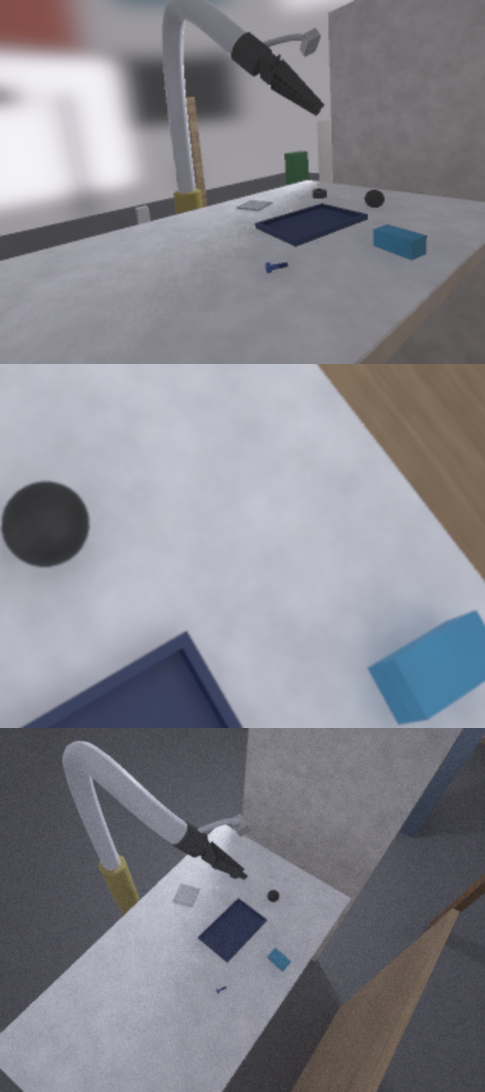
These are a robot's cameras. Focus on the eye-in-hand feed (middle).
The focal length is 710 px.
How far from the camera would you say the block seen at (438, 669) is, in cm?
38.7 cm
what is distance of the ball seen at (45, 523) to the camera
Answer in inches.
13.0 in
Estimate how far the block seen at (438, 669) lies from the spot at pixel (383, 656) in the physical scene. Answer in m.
0.035 m
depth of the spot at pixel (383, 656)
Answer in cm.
41.3 cm
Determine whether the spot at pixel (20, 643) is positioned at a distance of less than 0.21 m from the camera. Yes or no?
no
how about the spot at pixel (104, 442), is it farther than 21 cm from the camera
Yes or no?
yes
